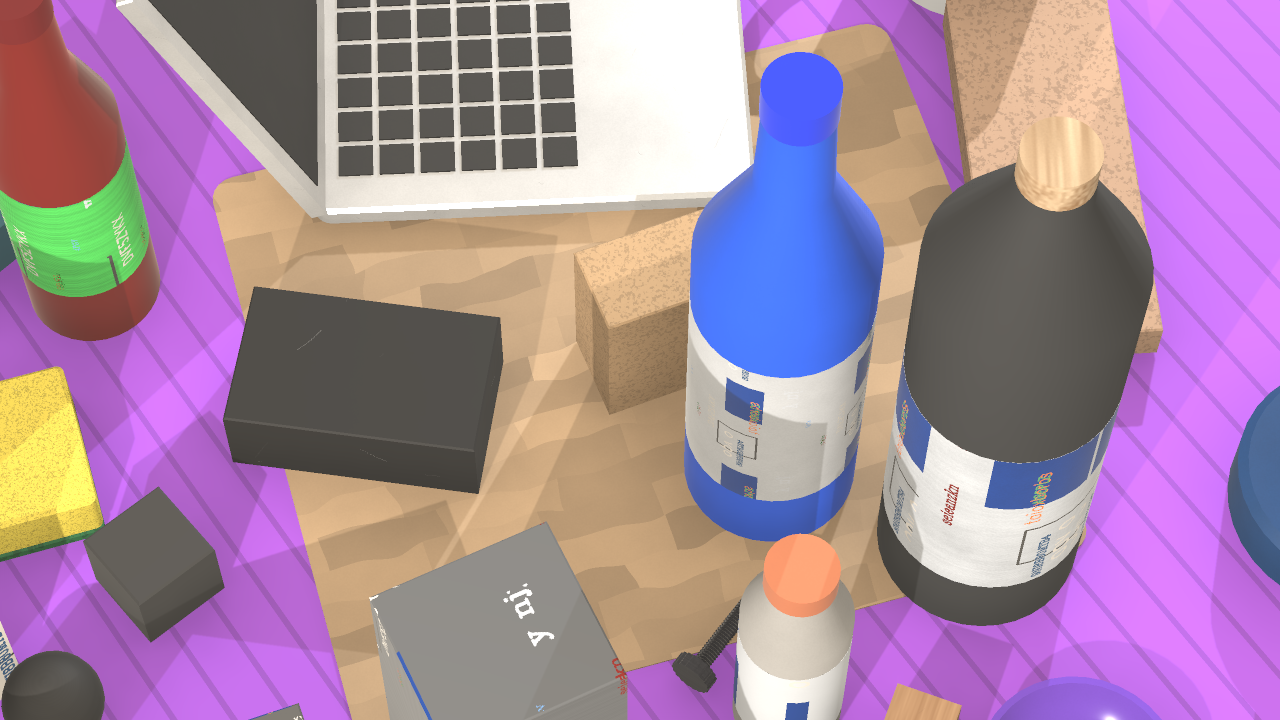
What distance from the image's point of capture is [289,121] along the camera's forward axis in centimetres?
143.9

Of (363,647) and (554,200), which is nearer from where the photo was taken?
(363,647)

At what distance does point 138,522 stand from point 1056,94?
18.51 inches

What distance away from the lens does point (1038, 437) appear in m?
1.218

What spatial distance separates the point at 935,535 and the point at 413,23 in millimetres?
383

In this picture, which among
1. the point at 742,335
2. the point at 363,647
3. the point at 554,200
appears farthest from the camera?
the point at 554,200

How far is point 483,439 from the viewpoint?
1393mm

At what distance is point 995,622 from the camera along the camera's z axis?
4.493 ft

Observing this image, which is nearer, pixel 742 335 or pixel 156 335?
pixel 742 335

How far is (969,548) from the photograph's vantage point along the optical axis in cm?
130.8

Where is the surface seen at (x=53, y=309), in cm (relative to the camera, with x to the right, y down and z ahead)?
(-26.3, -2.3, 142.0)

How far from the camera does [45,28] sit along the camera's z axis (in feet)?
4.140

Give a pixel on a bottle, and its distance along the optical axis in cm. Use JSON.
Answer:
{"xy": [1011, 379], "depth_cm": 117.9}

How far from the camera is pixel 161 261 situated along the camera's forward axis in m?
1.460

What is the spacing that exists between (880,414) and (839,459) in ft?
0.264

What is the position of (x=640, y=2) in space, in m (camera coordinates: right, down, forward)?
(0.000, -0.171, 1.516)

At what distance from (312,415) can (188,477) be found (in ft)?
0.240

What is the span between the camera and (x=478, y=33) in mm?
1506

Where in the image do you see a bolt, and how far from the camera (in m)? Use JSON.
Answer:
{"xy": [701, 663], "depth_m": 1.343}
